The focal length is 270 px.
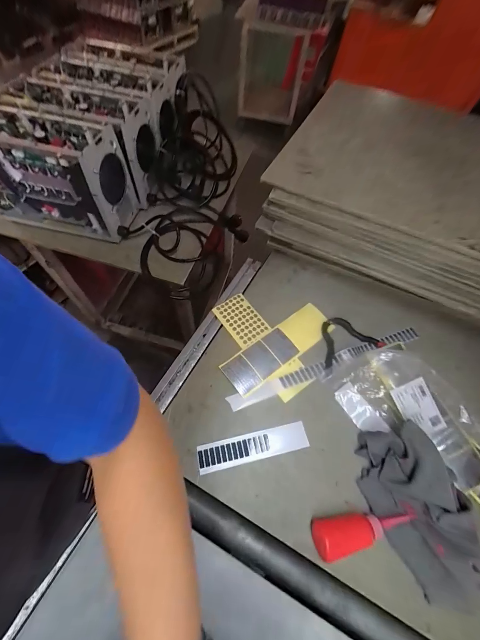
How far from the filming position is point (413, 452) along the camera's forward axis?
437mm

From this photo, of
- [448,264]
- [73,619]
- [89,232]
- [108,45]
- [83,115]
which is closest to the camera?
[73,619]

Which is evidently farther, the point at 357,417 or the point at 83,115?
the point at 83,115

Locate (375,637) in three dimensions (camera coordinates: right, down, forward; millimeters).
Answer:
(193, 454, 380)

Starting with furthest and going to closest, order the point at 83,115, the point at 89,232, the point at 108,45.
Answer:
the point at 108,45, the point at 89,232, the point at 83,115

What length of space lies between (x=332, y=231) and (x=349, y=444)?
435mm

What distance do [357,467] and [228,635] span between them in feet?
0.986

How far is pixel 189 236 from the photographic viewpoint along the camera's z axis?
2.494 ft

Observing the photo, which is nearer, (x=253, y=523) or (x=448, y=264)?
(x=253, y=523)

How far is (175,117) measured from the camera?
0.794 m

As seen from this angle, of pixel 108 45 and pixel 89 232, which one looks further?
pixel 108 45

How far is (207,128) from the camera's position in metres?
0.937

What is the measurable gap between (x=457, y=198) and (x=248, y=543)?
38.10 inches

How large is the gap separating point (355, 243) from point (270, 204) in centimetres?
20.7

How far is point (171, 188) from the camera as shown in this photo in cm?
79.5

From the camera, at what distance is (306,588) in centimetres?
40.2

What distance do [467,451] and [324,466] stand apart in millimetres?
271

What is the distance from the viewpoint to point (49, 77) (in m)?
0.683

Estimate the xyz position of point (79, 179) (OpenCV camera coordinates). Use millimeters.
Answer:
(-355, -310, 586)

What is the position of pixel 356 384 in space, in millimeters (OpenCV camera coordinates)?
(226, 125, 515)

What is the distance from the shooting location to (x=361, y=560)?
406 millimetres

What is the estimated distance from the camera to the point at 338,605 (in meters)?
0.395

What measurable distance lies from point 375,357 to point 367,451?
169 millimetres
